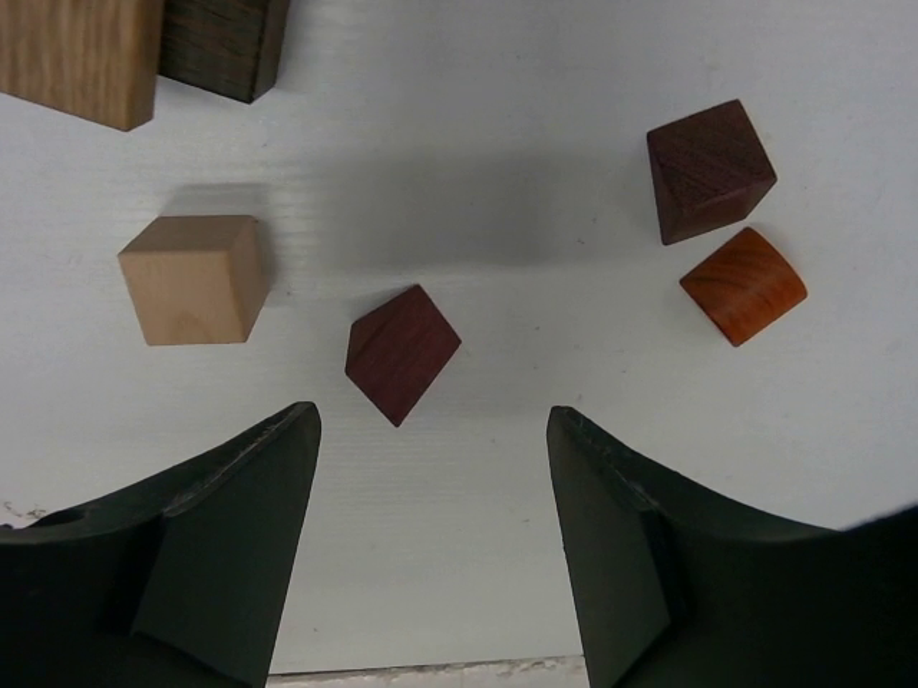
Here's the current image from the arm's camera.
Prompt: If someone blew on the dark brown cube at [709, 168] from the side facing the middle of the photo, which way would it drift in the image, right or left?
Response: Right.

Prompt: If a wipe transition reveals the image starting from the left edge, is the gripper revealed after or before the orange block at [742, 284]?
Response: Before.

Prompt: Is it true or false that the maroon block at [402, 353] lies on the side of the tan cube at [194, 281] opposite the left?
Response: True.

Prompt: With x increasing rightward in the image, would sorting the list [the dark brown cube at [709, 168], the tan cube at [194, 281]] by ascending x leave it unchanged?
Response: No.

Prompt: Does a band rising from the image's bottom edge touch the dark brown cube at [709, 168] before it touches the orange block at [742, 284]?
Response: No.

